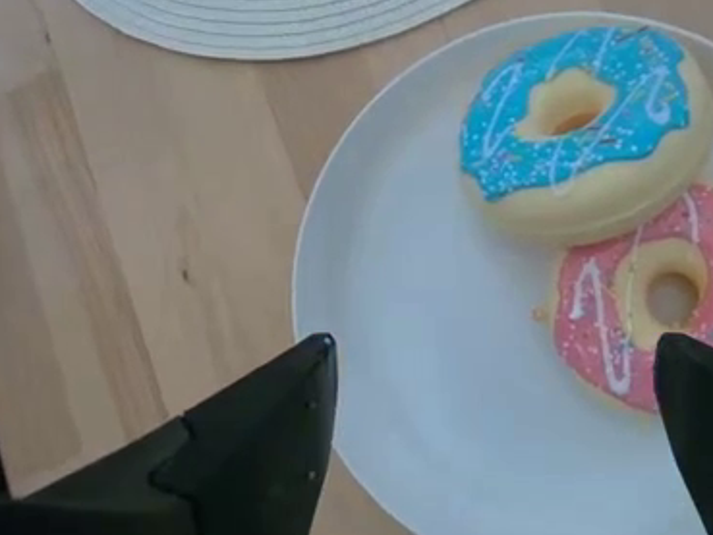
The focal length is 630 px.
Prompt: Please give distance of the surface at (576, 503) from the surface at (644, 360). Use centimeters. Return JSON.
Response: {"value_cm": 6.2}

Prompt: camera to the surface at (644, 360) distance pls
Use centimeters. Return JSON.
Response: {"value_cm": 18.1}

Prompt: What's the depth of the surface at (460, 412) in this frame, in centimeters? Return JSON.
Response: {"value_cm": 23.3}

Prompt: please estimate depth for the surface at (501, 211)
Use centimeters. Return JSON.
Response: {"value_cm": 18.6}

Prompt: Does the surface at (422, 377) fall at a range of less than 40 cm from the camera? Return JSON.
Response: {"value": true}

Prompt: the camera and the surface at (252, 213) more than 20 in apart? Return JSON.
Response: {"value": false}

